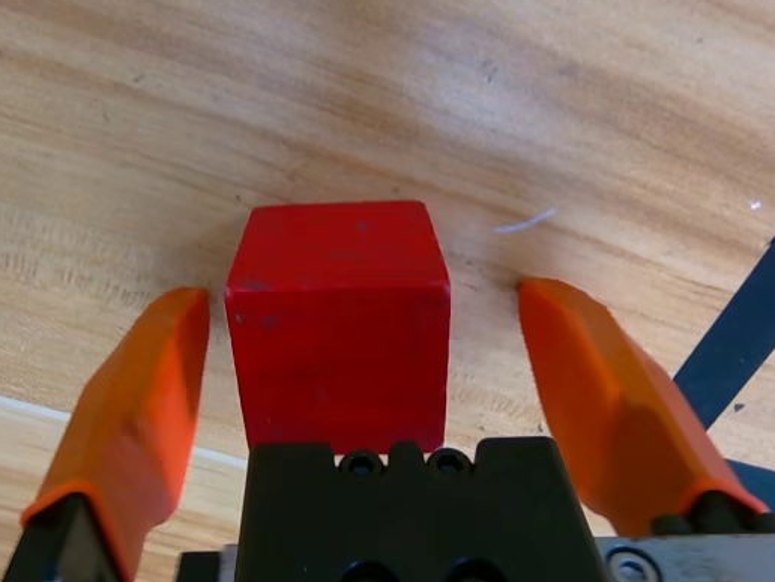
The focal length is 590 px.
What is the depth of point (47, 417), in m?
0.169
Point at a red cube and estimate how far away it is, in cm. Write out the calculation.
Pixel: (338, 289)
Opposite edges: (230, 332), (447, 325)
Size in the image = √((447 − 230)² + (332 − 325)²) = 217 px
Actual size ≈ 3.8 cm
Depth = focal length × actual size ÷ size in the image = 590 × 3.8 ÷ 217 = 10.3 cm
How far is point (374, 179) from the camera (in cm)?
13.5
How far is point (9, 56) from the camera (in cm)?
12.4
